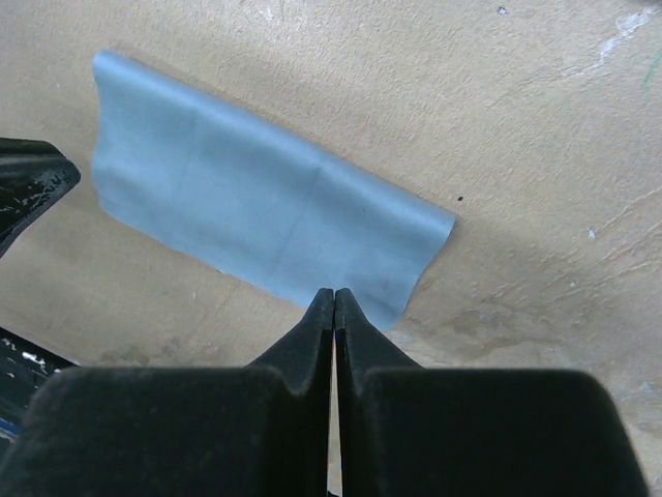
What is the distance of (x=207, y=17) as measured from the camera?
140mm

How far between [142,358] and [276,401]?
196 millimetres

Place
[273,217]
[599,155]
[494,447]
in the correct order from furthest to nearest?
[273,217] → [599,155] → [494,447]

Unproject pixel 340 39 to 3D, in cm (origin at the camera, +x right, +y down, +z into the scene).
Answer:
(0.1, -7.1, 13.5)

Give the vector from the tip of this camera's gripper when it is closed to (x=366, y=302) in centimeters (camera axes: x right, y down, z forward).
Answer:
(1.3, 0.4, 1.8)

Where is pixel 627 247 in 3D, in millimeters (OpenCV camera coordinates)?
(102, -2, 141)

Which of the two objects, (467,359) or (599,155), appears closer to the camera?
(599,155)

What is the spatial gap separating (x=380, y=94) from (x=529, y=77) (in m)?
0.048

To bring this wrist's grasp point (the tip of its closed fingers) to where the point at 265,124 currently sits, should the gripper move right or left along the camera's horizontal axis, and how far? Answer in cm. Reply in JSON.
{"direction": "left", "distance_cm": 2.6}

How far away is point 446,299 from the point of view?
162 mm

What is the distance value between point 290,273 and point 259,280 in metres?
0.015

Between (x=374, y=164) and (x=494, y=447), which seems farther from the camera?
(x=374, y=164)

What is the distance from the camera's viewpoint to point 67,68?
15.7 centimetres

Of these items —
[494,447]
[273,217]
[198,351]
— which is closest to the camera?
[494,447]

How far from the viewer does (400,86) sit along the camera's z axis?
136mm

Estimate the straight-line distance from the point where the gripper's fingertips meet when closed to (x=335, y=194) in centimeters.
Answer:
3.8

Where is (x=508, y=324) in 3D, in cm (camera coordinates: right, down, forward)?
(6.8, 2.8, 16.0)

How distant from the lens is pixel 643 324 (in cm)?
15.0

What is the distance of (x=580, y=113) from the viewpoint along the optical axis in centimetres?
12.9

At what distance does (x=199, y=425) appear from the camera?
32 millimetres

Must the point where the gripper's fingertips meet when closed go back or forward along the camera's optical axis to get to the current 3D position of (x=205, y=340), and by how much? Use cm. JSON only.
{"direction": "forward", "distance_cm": 4.4}

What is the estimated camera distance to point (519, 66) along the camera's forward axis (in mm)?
127

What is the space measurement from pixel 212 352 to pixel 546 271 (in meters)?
0.151

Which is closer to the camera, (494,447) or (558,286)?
(494,447)

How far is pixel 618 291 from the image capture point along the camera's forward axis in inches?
5.79

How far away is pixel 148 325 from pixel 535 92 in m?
0.190

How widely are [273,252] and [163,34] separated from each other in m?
0.089
